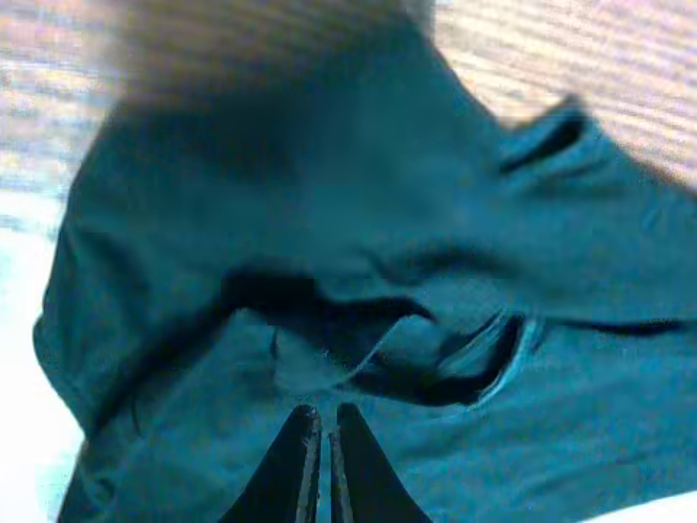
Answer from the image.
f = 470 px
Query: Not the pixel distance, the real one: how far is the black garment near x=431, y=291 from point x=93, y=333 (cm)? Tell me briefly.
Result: Close to 13.5 cm.
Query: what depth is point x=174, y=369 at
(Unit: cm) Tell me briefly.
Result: Roughly 17.8 cm.
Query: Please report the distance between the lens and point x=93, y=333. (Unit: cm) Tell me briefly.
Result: 16.6 cm, roughly.
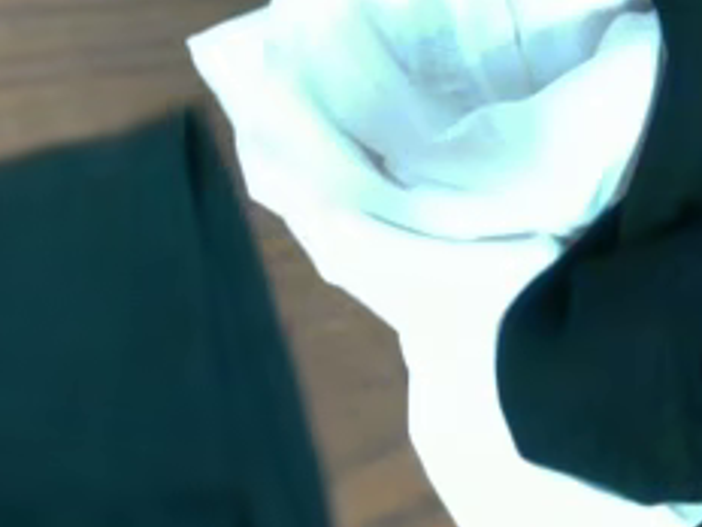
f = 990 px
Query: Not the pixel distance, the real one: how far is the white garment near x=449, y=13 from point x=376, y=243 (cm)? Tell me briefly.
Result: Close to 7.7 cm.
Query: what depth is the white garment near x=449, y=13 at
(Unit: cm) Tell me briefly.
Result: Roughly 31.8 cm.
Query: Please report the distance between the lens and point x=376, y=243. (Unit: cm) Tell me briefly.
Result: 30.8 cm, roughly.
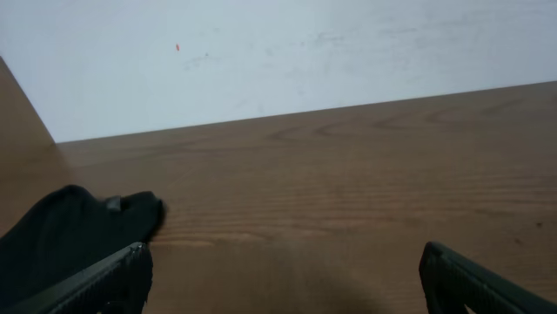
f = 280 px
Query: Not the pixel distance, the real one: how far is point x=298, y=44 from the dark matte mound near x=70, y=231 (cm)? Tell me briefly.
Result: Close to 47.0 cm.
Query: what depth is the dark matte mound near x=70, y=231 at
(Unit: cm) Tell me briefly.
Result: Roughly 33.2 cm.
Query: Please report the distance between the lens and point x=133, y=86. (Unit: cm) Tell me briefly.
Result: 59.3 cm, roughly.
